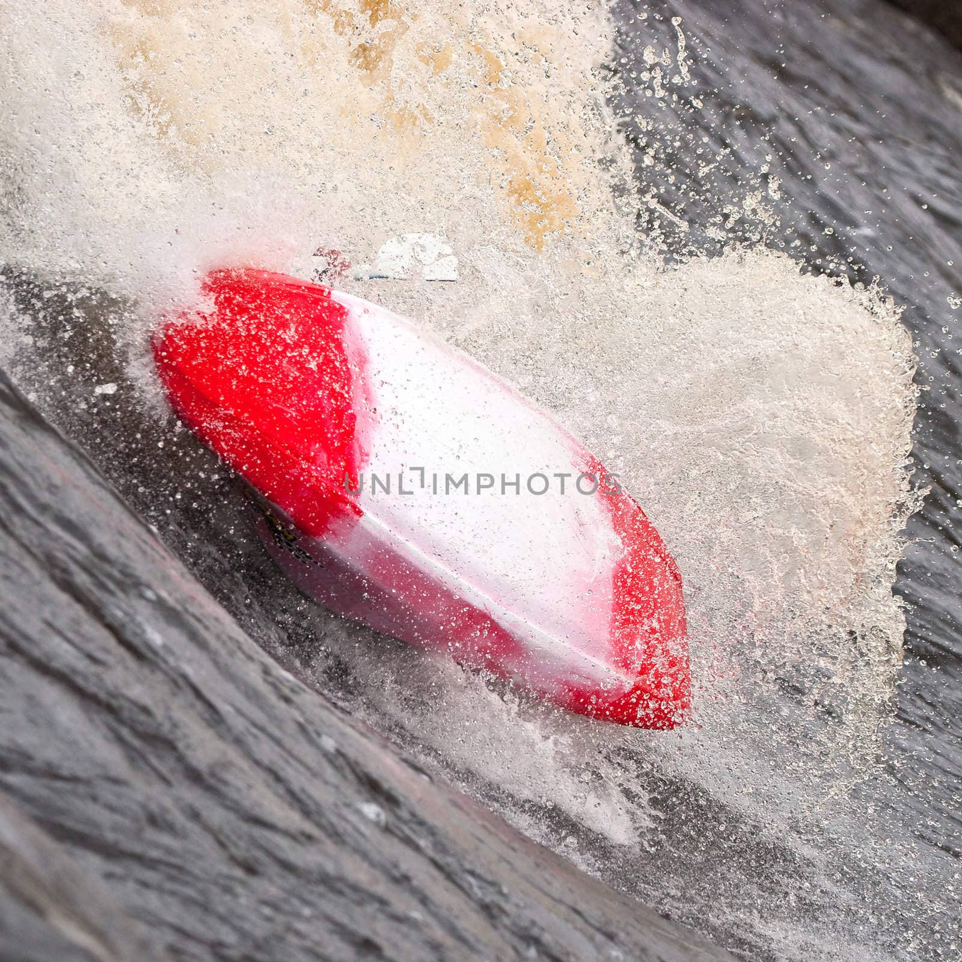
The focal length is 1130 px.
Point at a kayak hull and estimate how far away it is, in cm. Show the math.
Position in the image: (431, 498)
Endpoints: (185, 312), (689, 694)
Span in the image = √((689 − 185)² + (694 − 312)²) = 632 px
Physical span ≈ 175.0 cm
Depth = focal length × physical span / span in the image = 1130 × 175.0 / 632 = 312.9 cm
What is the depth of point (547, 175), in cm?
358.0
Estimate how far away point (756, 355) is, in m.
3.706
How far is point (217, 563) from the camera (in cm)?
326.1
